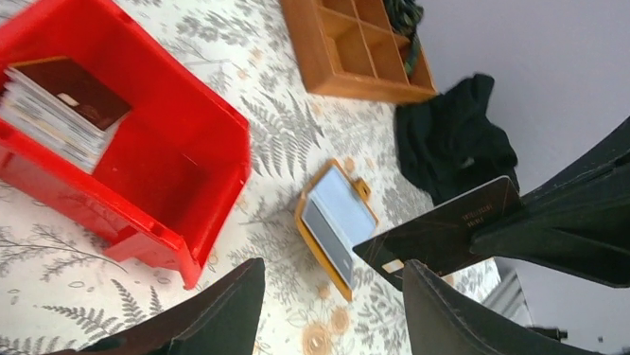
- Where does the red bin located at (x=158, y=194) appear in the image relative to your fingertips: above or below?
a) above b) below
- a) above
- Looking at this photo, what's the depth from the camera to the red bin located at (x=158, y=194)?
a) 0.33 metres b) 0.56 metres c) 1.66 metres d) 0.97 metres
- a) 0.33 metres
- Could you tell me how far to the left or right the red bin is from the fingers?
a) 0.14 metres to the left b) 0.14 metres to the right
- a) 0.14 metres to the left
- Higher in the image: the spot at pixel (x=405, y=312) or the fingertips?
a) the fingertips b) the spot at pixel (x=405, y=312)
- a) the fingertips
